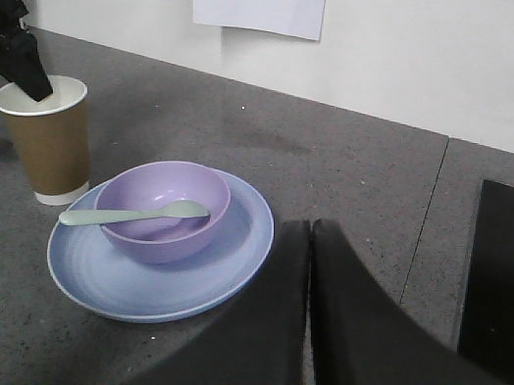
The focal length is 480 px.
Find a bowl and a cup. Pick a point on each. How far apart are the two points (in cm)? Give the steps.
Bowl: at (149, 186), depth ≈ 55.5 cm
Cup: at (46, 129), depth ≈ 49.4 cm
Difference across the image ≈ 10.5 cm
Depth difference = 55.5 - 49.4 = 6.1 cm
Total distance = sqrt(difference across the image^2 + depth difference^2) = sqrt(10.5^2 + 6.1^2) = 12.1 cm
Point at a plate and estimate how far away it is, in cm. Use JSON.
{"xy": [119, 287], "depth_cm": 46.2}
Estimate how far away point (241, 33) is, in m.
0.835
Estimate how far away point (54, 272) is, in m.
0.442
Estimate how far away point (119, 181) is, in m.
0.520
